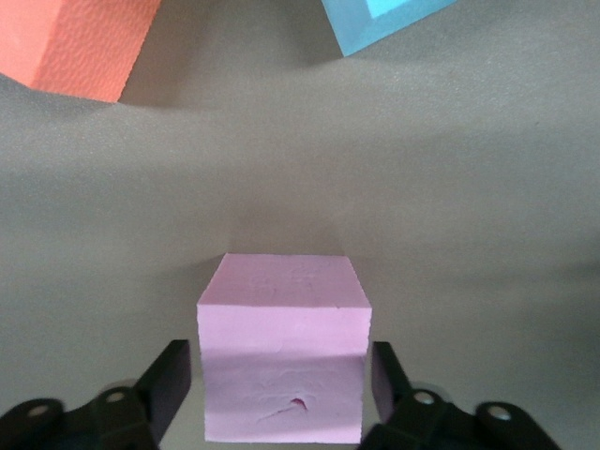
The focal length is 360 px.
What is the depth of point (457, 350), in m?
0.202
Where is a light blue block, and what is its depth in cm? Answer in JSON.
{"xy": [361, 22], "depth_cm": 12.0}
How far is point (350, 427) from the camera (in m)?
0.141
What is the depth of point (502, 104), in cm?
17.1
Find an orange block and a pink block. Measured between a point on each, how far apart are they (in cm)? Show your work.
Orange block: pixel (71, 47), depth ≈ 11.5 cm
Pink block: pixel (284, 321), depth ≈ 12.8 cm
Difference across the image ≈ 11.3 cm
Depth difference = 12.8 - 11.5 = 1.3 cm
Distance = √(difference across the image² + depth difference²) = √(11.3² + 1.3²) = 11.4 cm
